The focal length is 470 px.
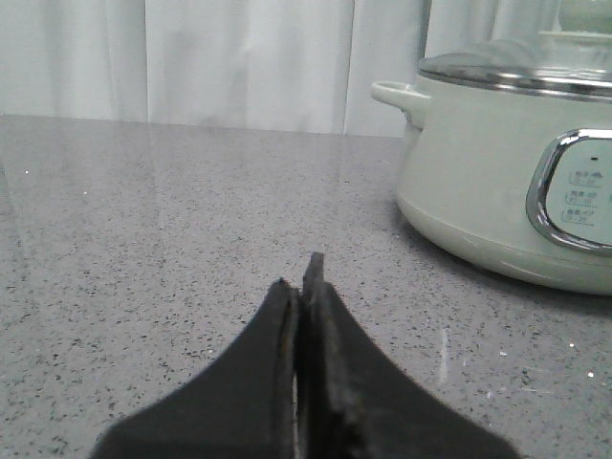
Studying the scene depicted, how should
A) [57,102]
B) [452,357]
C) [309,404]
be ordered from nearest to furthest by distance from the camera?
1. [309,404]
2. [452,357]
3. [57,102]

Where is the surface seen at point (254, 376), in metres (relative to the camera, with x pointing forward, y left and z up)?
(0.073, 0.008, -0.026)

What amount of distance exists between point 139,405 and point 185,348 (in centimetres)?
4.2

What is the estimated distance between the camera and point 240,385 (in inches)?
2.77

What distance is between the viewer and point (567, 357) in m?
0.259

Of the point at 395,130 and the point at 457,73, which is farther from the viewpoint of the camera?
the point at 395,130

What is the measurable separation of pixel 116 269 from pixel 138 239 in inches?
1.88

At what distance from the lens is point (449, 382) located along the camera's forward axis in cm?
23.5

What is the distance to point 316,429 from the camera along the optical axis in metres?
0.079

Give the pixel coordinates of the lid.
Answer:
[521,68]

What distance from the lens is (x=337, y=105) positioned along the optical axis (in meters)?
0.759

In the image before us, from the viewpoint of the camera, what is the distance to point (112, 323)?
0.264 meters

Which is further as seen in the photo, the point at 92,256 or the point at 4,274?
the point at 92,256

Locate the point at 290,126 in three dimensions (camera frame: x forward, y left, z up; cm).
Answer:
(77.5, 2.8, 13.5)

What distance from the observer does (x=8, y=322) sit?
0.854 feet

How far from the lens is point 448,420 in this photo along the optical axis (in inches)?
2.46

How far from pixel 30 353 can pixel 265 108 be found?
58.0 centimetres

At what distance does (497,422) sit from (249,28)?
647 millimetres
